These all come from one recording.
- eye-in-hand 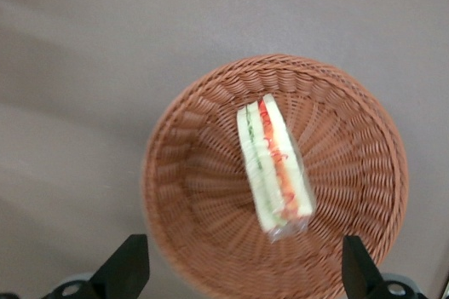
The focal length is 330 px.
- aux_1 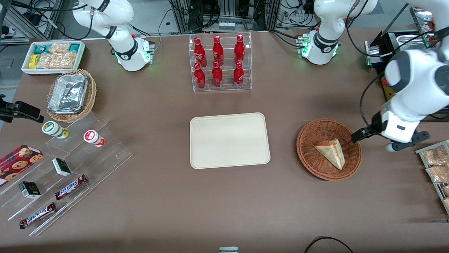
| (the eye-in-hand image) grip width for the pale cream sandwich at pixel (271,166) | 5.4 centimetres |
